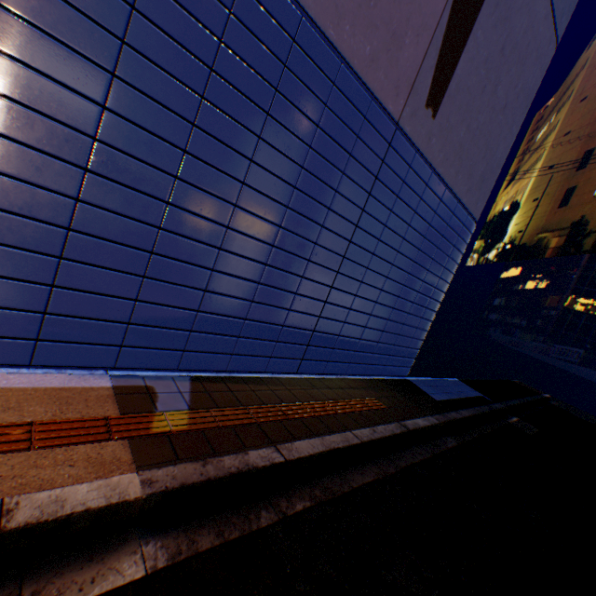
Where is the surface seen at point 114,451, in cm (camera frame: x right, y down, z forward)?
(-145, 121, 235)

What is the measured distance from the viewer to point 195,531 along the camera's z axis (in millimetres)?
2197

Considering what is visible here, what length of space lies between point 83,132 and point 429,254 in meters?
6.48

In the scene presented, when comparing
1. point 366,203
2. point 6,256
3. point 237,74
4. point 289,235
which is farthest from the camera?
point 366,203

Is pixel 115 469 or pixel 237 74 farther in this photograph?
pixel 237 74

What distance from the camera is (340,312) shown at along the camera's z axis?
18.1ft

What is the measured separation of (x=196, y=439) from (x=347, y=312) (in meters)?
3.57

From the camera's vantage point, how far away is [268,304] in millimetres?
4426

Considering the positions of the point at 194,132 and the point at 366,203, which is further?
the point at 366,203

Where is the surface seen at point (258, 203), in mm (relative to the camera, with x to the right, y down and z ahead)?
(-501, -1197, 3773)

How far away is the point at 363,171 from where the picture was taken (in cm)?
470

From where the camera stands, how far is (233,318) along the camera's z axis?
412cm

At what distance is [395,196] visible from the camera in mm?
5371

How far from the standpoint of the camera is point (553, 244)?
27.5 meters

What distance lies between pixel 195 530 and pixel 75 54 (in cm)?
380

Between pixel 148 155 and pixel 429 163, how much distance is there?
501 centimetres

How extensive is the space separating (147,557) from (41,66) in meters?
3.60

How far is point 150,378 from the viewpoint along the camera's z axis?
138 inches

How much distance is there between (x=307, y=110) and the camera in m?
3.76

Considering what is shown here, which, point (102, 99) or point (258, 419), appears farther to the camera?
point (258, 419)

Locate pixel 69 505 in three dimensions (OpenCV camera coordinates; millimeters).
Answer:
(-1421, 1288, 1853)

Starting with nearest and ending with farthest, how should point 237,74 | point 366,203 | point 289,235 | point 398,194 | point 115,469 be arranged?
point 115,469 → point 237,74 → point 289,235 → point 366,203 → point 398,194

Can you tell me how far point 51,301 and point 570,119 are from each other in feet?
161
